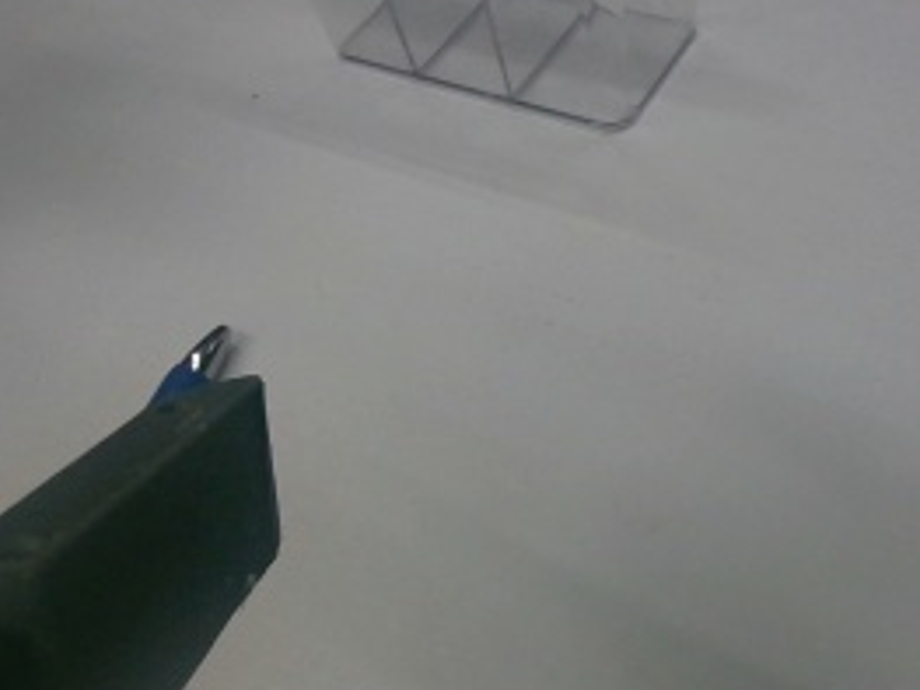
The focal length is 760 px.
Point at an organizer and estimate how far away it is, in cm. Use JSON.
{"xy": [536, 19], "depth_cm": 22.0}
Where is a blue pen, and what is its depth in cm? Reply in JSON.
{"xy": [211, 355], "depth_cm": 21.4}
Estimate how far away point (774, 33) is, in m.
0.257
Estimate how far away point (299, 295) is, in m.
0.227
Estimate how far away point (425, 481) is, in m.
0.187
